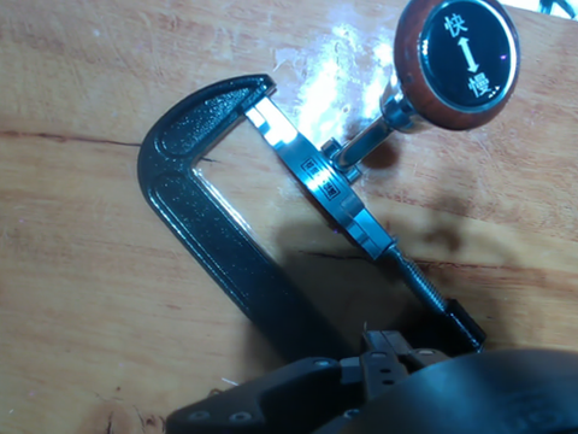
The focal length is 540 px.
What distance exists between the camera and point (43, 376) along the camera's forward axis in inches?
18.49

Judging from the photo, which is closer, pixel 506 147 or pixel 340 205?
pixel 340 205

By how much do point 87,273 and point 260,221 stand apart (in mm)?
153

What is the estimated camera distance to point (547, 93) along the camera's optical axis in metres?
0.427

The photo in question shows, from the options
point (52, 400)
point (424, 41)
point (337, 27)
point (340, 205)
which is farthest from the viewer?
point (52, 400)

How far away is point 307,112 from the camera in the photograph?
1.434 ft

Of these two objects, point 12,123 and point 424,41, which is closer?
point 424,41

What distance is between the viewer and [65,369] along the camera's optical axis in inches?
18.43

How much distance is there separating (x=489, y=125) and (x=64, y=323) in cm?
38.6

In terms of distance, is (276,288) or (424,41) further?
(276,288)

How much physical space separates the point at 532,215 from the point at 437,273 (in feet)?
0.287

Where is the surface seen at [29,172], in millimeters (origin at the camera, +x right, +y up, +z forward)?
(-215, 36, 453)

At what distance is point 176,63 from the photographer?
17.24 inches

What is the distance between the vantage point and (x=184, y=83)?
1.441 feet

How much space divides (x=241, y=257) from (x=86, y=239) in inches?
5.25

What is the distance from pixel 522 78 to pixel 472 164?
0.246ft

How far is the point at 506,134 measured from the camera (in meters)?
0.431

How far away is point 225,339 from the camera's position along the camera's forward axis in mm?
459

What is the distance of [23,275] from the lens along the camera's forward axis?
462 mm

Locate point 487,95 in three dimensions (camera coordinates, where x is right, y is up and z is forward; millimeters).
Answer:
(65, 40, 179)

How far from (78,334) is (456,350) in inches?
12.39

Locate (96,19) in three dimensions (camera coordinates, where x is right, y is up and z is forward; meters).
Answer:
(-0.154, 0.157, 0.438)

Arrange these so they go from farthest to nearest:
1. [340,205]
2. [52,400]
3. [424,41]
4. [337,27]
[52,400]
[337,27]
[340,205]
[424,41]
